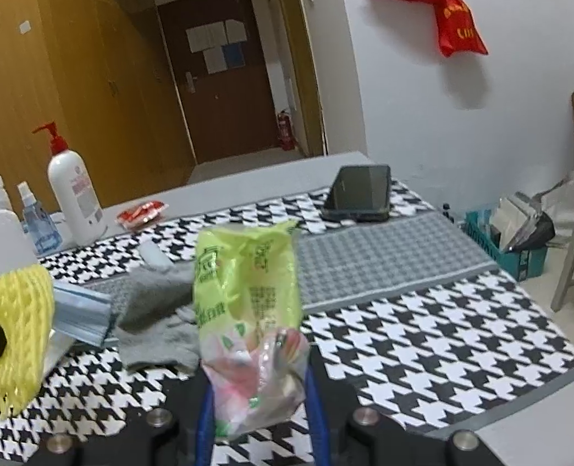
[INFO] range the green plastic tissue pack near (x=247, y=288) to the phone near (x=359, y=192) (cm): 32.7
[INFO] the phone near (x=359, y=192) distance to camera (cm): 40.8
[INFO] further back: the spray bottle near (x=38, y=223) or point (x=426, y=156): point (x=426, y=156)
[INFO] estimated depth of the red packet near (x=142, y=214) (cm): 45.8
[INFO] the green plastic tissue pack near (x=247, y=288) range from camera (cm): 10.5
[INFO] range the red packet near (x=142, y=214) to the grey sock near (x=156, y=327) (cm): 25.6
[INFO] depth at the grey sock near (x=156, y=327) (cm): 24.7
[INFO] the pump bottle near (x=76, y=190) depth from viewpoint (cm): 42.2
